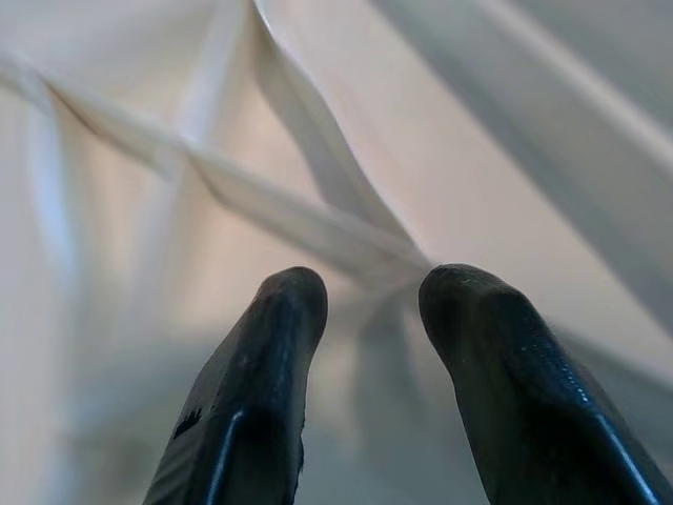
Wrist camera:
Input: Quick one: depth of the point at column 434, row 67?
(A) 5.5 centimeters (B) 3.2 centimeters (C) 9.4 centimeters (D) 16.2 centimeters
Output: (D) 16.2 centimeters
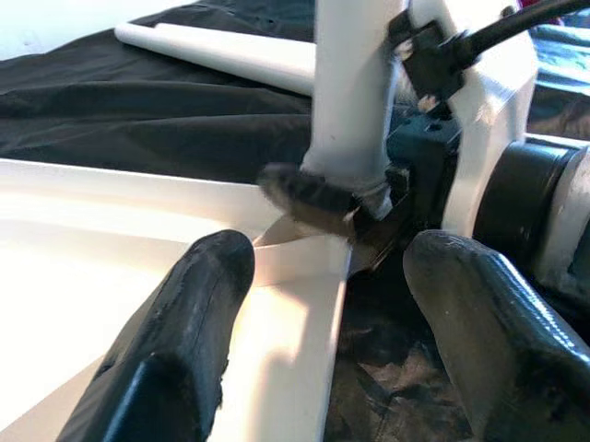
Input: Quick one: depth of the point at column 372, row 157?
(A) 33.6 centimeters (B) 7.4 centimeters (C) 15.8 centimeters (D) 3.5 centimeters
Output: (C) 15.8 centimeters
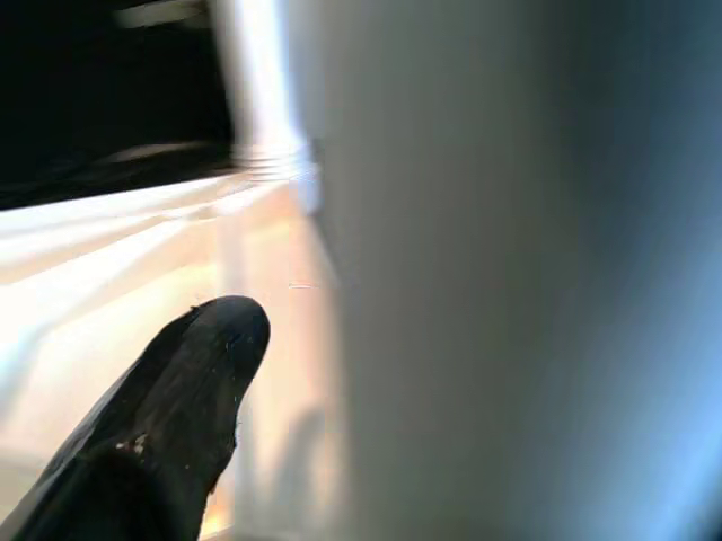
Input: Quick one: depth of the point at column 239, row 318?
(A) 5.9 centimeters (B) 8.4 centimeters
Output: (B) 8.4 centimeters
